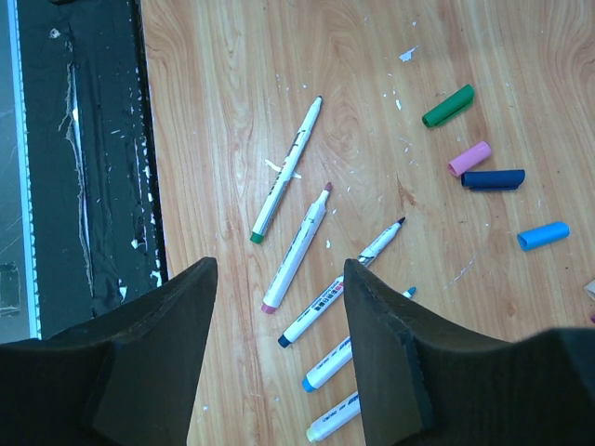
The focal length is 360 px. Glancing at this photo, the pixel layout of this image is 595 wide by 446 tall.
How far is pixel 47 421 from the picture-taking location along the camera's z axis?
0.176ft

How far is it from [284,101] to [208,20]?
0.108m

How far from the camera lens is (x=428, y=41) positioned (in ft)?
0.956

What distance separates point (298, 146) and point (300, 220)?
0.060 m

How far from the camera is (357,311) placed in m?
0.119

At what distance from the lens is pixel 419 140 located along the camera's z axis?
28.4 cm

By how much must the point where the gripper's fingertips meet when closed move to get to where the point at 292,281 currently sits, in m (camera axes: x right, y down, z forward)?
(0.004, 0.028, 0.138)

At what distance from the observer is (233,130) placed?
0.309 meters

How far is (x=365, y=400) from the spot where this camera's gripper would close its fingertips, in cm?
6.1

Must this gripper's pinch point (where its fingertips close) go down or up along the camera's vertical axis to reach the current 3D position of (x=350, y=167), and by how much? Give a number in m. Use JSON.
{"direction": "up", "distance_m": 0.062}

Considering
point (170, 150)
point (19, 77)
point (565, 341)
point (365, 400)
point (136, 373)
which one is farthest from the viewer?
point (19, 77)

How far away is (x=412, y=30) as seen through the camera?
0.966 feet

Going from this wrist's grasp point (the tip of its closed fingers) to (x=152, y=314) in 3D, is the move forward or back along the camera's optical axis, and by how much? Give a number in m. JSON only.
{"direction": "back", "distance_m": 0.061}

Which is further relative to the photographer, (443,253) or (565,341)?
(443,253)

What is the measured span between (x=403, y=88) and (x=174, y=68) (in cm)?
20.2

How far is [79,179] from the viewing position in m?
0.321

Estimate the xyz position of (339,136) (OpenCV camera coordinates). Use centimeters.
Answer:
(3.7, -6.9, 29.4)

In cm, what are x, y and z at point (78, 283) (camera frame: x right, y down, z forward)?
(-18.9, 5.5, 31.4)

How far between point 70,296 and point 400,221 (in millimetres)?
287

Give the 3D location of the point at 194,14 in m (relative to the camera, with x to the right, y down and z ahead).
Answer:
(-0.091, -0.189, 0.328)

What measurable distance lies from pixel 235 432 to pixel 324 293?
131 millimetres

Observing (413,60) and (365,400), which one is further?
(413,60)

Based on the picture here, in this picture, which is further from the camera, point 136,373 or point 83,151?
point 83,151

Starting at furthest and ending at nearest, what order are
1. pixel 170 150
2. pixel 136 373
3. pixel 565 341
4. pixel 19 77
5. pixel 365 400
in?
pixel 19 77 > pixel 170 150 > pixel 365 400 > pixel 136 373 > pixel 565 341

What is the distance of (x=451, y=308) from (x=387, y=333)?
0.212m

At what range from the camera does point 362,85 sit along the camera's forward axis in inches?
11.64

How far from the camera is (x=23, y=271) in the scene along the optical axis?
32.3 centimetres
